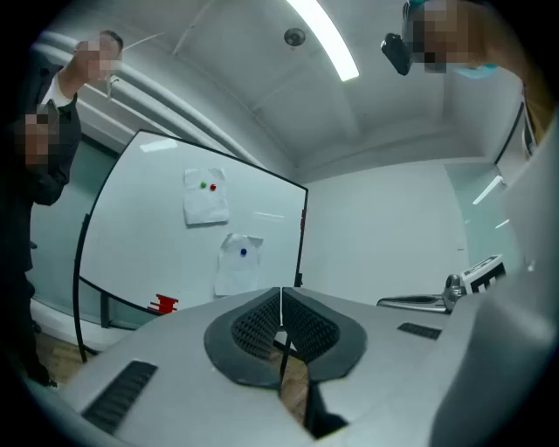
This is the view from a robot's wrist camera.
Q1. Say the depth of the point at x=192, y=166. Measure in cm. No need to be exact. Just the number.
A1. 60

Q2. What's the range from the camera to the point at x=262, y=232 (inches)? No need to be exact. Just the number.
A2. 27

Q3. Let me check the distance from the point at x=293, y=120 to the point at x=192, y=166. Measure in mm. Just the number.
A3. 1972

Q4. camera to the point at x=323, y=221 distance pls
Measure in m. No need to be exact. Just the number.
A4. 1.77

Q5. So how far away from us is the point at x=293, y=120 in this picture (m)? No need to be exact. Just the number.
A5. 1.83

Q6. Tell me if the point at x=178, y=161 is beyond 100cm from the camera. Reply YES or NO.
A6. NO

